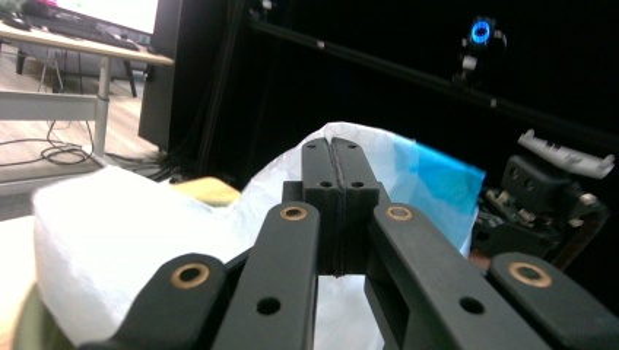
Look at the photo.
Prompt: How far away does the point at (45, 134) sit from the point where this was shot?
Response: about 78.8 in

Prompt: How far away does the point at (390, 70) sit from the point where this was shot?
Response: about 46.4 in

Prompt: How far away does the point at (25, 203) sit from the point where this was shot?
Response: about 56.0 in

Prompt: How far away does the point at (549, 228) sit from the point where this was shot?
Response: about 8.9 in

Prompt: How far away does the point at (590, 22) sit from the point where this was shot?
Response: about 36.5 in

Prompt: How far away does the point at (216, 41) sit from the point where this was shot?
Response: about 63.4 in

